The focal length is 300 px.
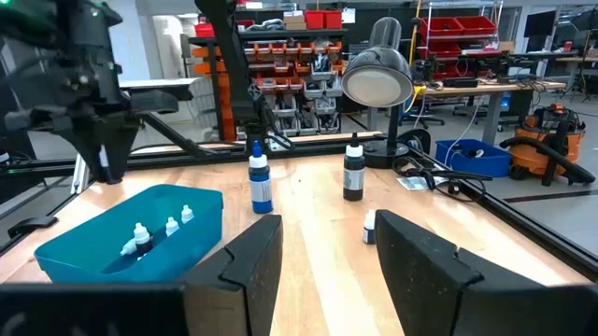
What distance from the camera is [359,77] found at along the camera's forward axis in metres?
0.54

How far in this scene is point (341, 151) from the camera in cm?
78.9

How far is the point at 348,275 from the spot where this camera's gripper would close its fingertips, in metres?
0.28

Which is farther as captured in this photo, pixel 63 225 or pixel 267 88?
pixel 267 88

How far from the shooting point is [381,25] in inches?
22.47

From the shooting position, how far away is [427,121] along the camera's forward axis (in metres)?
3.55

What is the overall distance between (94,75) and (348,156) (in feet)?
1.21

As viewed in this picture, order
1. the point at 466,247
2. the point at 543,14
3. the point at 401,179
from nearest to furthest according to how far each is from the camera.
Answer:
the point at 466,247 < the point at 401,179 < the point at 543,14

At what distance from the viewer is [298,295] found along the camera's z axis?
0.34 meters

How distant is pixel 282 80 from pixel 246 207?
1.96 m

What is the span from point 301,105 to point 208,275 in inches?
95.98

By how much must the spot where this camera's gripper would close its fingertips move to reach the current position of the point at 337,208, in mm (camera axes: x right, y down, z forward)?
(52, 47, 404)

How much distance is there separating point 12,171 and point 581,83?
5.07 meters

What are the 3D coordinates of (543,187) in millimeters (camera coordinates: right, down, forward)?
(1802, 129, 2219)

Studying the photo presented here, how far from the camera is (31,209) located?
2.23m

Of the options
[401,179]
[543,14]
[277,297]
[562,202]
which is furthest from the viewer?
[543,14]

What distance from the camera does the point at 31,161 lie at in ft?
2.45

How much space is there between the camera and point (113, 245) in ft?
1.29

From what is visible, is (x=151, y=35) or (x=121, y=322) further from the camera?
(x=151, y=35)

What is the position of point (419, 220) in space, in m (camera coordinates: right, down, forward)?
(0.184, 0.079, 0.467)

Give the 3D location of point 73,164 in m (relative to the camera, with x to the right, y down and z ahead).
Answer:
(-0.556, -0.012, 0.731)

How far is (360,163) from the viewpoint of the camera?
515 millimetres

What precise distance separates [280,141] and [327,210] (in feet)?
1.04

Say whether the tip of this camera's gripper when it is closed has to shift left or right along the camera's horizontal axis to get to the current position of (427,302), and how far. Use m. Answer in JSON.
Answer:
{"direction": "right", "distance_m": 0.020}

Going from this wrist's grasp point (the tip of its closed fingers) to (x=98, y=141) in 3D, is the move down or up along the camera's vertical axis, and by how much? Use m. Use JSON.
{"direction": "up", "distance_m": 0.052}

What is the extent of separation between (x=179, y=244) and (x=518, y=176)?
2.74 m

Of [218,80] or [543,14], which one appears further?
[543,14]
